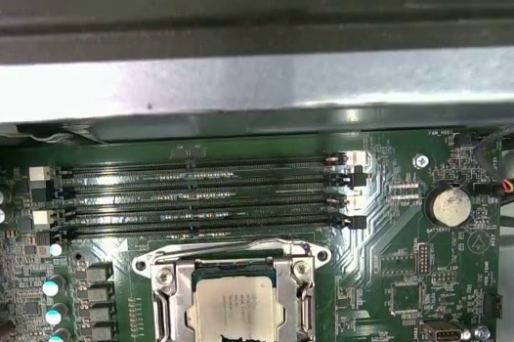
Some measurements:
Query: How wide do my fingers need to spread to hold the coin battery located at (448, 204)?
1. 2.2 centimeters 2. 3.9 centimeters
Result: 1
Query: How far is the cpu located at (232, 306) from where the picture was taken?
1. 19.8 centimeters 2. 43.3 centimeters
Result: 1
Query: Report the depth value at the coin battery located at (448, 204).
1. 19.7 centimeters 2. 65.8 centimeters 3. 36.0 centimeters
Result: 1
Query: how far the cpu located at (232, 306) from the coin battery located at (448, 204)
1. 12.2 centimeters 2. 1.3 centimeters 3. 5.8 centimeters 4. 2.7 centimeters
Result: 1
